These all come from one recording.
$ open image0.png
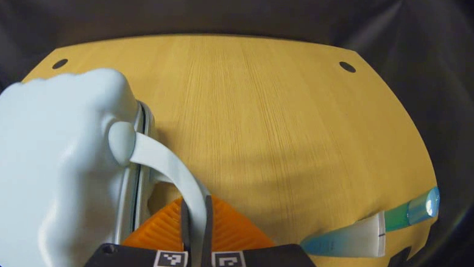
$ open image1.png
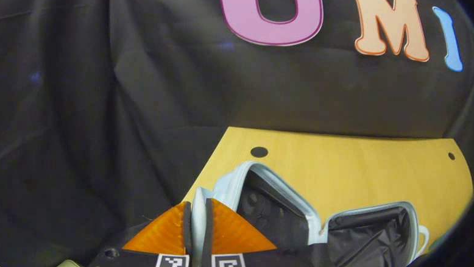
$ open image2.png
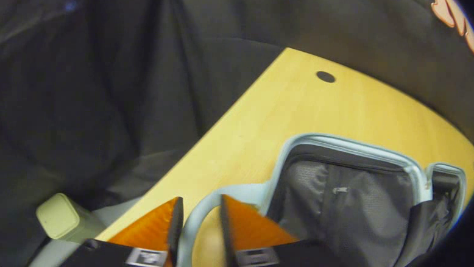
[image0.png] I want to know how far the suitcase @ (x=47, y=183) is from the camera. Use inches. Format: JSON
{"value_in": 3.1}
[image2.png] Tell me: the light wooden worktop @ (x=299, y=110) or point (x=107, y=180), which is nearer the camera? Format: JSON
{"value": "light wooden worktop @ (x=299, y=110)"}
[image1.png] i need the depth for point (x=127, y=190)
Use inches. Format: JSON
{"value_in": 29.4}
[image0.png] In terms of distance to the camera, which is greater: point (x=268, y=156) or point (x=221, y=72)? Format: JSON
{"value": "point (x=221, y=72)"}
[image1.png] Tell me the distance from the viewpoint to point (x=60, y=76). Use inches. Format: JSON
{"value_in": 15.0}
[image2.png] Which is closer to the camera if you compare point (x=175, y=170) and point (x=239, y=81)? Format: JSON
{"value": "point (x=175, y=170)"}
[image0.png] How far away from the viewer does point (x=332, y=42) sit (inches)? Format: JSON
{"value_in": 21.2}
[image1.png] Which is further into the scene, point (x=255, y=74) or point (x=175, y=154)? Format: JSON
{"value": "point (x=175, y=154)"}
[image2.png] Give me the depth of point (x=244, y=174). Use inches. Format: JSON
{"value_in": 9.9}
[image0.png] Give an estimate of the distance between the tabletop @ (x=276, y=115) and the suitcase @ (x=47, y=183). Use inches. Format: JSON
{"value_in": 12.6}
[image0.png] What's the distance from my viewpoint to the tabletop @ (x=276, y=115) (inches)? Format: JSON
{"value_in": 12.8}
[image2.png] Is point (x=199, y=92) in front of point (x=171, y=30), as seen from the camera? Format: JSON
{"value": false}
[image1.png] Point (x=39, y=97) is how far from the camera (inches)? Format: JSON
{"value_in": 12.7}
